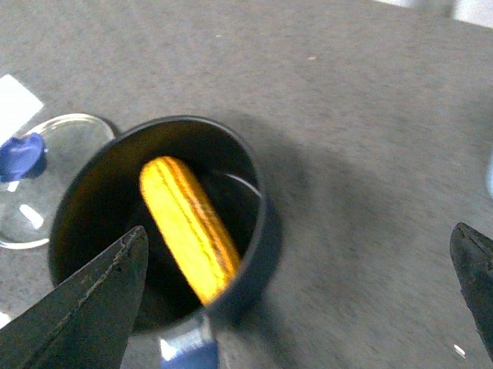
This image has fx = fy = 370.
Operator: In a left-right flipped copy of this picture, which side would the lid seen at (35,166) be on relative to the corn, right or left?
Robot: Right
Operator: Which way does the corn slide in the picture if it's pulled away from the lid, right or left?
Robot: Right
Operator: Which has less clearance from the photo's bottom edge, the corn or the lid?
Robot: The corn
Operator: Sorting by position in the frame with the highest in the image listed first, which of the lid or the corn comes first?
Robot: The lid
